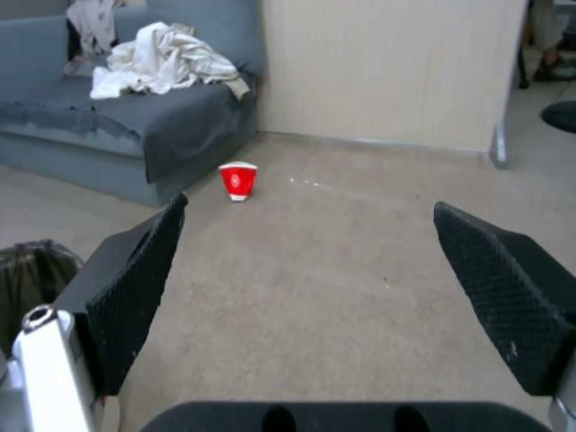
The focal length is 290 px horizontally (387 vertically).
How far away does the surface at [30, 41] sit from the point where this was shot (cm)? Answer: 164.3 centimetres
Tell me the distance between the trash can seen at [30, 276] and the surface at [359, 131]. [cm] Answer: 131.7 centimetres
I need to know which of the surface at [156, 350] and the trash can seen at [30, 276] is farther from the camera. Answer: the surface at [156, 350]
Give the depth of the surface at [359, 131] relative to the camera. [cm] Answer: 147.0 centimetres
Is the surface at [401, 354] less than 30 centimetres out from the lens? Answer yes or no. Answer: no
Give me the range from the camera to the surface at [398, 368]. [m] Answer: 0.585 metres
